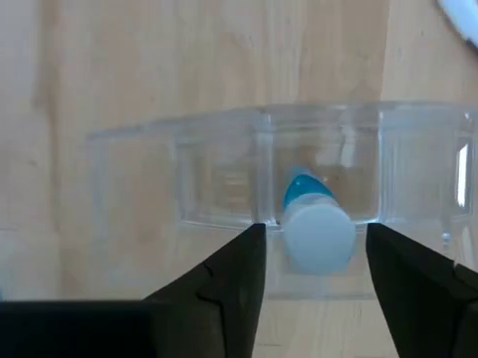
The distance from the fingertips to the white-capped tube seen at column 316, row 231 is 7mm.
